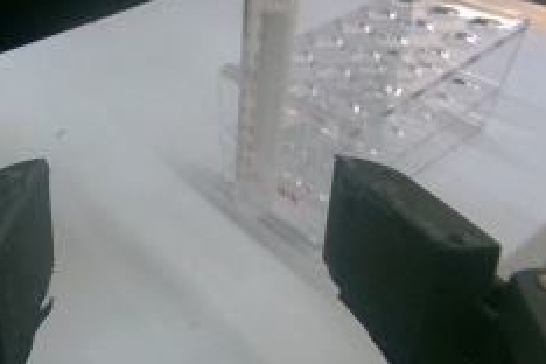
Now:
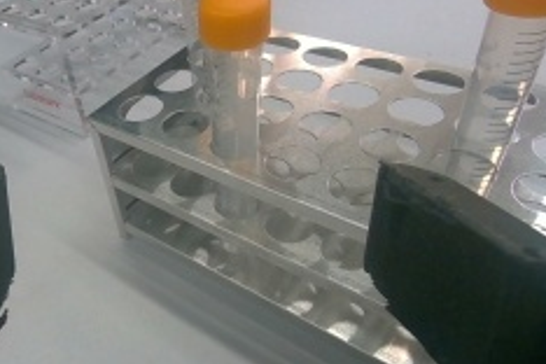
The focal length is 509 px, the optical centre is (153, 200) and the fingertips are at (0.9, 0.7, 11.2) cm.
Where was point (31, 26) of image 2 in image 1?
[304, 110]
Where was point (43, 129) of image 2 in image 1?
[264, 221]
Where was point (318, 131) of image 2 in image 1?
out of view
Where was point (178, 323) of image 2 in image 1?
out of view
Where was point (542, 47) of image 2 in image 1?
out of view
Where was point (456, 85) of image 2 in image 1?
out of view
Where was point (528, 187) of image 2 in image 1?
out of view
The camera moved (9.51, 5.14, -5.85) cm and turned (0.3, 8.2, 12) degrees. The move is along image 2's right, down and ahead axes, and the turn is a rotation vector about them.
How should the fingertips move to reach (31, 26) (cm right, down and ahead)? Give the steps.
In image 1: (304, 110)
Lens distortion: small
Corrected for the turn = (304, 110) rotated by (-0.3, -8.2, -12) degrees = (207, 94)
Shift in x = 207 − 31 = 176 px
Pixels from centre = 207 − 153 = 54 px
Depth = (focal length × move right − pixels from centre × move ahead) / shift = (509 × 9.51 − 54 × (-5.85)) / 176 = (4840.59 − (-315.9)) / 176 = 5156.49 / 176 = 29.3 cm
Right of the camera = (x − centre x) × depth / focal length = (31 − 153) × 29.3 / 509 = -7.0 cm
Down from the camera = (y − centre y) × depth / focal length = (26 − 200) × 29.3 / 509 = -10.0 cm
Offset = (right, down, depth) − fingertips = (-7.0, -10.0, 29.3) − (0.9, 0.7, 11.2) = (-7.9, -10.7, 18.1) cm
If I closed now, would that point be between the fingertips? no
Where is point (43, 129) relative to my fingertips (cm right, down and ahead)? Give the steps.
In image 1: (264, 221)
Lens distortion: small
Corrected for the turn = (264, 221) rotated by (-0.3, -8.2, -12) degrees = (192, 208)
Shift in x = 192 − 43 = 149 px
Pixels from centre = 192 − 153 = 39 px
Depth = (focal length × move right − pixels from centre × move ahead) / shift = (509 × 9.51 − 39 × (-5.85)) / 149 = (4840.59 − (-228.15)) / 149 = 5068.74 / 149 = 34.0 cm
Right of the camera = (x − centre x) × depth / focal length = (43 − 153) × 34.0 / 509 = -7.3 cm
Down from the camera = (y − centre y) × depth / focal length = (129 − 200) × 34.0 / 509 = -4.7 cm
Offset = (right, down, depth) − fingertips = (-7.3, -4.7, 34.0) − (0.9, 0.7, 11.2) = (-8.2, -5.4, 22.8) cm
If I closed now, would that point be between the fingertips? no
